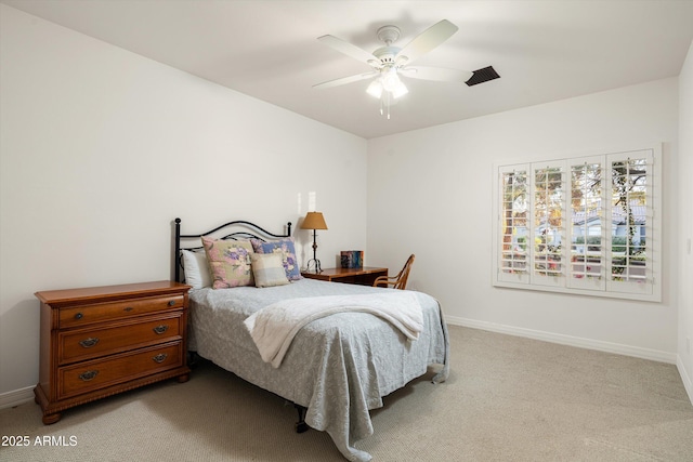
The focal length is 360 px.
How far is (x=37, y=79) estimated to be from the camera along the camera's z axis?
2516 millimetres

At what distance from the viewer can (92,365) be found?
2.34 metres

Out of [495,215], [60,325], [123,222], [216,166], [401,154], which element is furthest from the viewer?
[401,154]

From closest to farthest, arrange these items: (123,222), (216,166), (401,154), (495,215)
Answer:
(123,222), (216,166), (495,215), (401,154)

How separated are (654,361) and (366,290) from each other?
9.04 feet

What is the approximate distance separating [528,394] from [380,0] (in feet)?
9.47

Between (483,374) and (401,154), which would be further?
(401,154)

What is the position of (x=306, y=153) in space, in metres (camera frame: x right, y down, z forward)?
(-0.51, -1.00, 4.62)

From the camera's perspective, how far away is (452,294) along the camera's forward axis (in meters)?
4.68

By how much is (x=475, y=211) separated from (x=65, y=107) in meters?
4.17

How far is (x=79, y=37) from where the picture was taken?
270 cm

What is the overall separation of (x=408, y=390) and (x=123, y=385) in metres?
2.00

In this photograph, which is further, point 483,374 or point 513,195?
point 513,195

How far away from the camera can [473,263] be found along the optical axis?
177 inches

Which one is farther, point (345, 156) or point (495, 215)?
point (345, 156)

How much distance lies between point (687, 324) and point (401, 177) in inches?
133

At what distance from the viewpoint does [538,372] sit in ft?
10.0

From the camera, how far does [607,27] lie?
253 centimetres

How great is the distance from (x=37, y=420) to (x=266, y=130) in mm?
3145

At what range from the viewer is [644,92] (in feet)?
11.4

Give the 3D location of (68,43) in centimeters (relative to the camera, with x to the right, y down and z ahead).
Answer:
(-204, -138, 265)

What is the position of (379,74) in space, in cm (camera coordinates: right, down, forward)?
(25, -120, 276)

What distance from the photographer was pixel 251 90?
374 centimetres
